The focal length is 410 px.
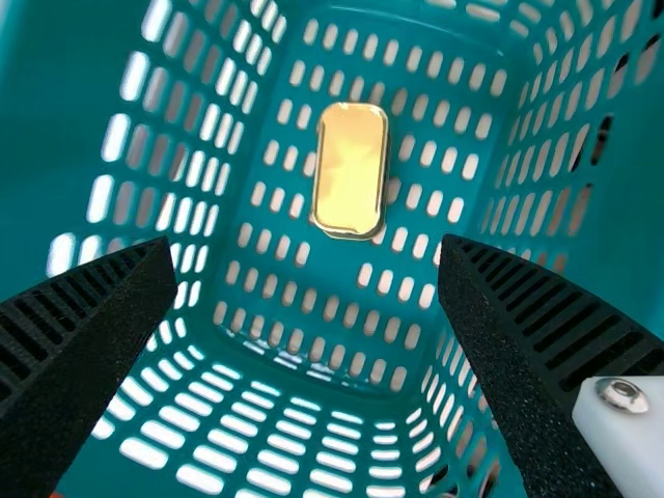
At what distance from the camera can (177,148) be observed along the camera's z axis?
0.851 ft

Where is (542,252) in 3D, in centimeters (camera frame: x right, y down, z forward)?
(10.9, 0.5, 20.8)

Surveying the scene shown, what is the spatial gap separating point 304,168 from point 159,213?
0.420ft

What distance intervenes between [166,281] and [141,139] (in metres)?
0.136

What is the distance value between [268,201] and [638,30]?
26.2 centimetres

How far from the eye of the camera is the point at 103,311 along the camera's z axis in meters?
0.094

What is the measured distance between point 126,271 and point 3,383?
0.130 ft

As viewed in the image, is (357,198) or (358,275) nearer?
(357,198)

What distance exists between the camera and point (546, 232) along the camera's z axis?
8.27 inches

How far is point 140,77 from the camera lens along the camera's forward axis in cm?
21.5

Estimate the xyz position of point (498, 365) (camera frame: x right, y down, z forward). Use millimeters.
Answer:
(38, 28, 92)

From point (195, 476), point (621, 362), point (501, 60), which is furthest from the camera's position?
point (501, 60)

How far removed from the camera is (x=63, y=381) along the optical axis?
0.082 metres

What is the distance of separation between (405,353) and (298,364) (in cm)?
9.1

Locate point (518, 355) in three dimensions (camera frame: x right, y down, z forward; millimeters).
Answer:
(38, 23, 82)

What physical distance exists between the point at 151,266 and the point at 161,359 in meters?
0.211

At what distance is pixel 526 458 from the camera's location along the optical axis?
8.2 centimetres

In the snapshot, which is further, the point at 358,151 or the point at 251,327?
the point at 251,327

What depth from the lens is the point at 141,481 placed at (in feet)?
0.711

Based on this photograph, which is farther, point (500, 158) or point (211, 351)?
point (211, 351)

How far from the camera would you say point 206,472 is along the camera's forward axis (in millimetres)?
237

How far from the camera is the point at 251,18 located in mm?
286

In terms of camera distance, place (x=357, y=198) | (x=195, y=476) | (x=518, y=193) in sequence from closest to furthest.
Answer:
1. (x=195, y=476)
2. (x=518, y=193)
3. (x=357, y=198)
